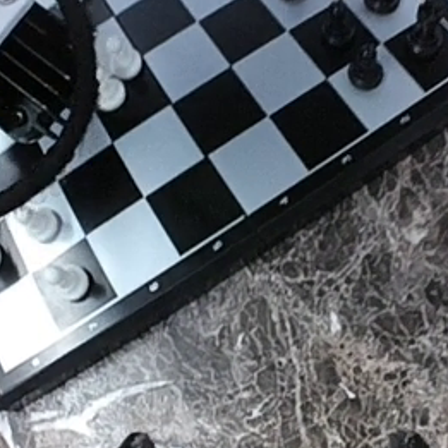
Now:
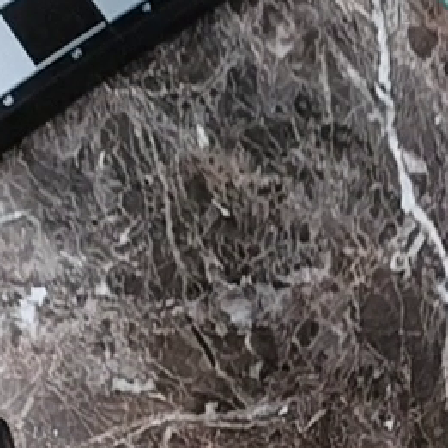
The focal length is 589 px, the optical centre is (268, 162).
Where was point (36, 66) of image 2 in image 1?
[180, 255]
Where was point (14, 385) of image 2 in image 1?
out of view
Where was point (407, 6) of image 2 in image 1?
out of view
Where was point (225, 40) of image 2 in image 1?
[362, 226]
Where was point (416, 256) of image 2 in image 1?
out of view
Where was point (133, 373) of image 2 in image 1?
out of view
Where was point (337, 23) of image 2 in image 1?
out of view
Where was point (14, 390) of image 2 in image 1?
out of view
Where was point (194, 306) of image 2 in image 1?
out of view
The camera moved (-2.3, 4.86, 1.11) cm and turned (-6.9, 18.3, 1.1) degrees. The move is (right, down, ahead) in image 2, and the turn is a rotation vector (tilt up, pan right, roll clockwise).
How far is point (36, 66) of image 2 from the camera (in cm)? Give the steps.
Match in image 1: (180, 255)
Lens distortion: too large to triangulate
Depth by eye ≈ 21.0 cm
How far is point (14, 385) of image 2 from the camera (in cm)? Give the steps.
Match in image 1: out of view, so can't triangulate
Depth by eye ≈ 19.6 cm
